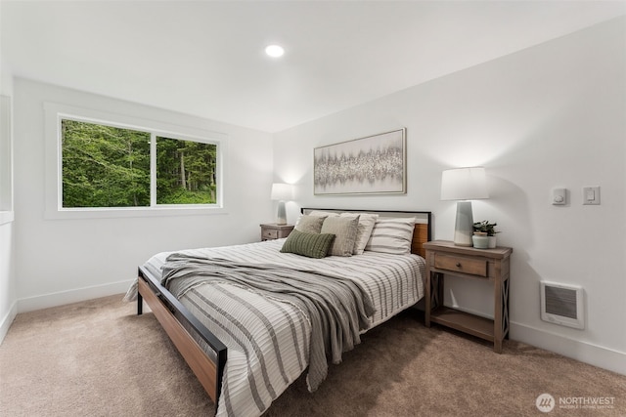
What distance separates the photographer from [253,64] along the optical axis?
248cm

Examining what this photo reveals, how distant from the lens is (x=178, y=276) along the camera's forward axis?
1.94 metres

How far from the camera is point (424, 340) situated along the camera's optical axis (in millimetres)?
2260

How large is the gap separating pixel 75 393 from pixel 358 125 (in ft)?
11.4

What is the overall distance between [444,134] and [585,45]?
109cm

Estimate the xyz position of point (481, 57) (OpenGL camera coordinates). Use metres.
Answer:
(1.45, 1.30, -2.35)

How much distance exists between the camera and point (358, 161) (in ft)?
11.4

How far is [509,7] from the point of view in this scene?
1.77 metres

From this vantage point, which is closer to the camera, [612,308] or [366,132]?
[612,308]

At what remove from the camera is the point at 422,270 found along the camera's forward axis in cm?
254

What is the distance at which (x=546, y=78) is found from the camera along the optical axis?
2146 millimetres

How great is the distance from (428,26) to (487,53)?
0.73 m

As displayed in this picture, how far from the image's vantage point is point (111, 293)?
3.29m

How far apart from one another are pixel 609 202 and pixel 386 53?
1933 millimetres

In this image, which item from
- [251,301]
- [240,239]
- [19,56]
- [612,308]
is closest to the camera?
[251,301]

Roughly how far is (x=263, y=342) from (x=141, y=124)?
341cm

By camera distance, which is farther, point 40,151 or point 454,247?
point 40,151

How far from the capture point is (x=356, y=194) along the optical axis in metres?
3.53

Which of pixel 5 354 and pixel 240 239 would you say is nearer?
pixel 5 354

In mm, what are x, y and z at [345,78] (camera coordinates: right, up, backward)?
(325, 1291, -2727)

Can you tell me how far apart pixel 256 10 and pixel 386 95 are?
182 cm

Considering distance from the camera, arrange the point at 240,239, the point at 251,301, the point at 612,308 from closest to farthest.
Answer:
the point at 251,301, the point at 612,308, the point at 240,239

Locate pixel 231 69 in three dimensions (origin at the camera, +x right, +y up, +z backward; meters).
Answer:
(-0.76, 1.30, -2.56)
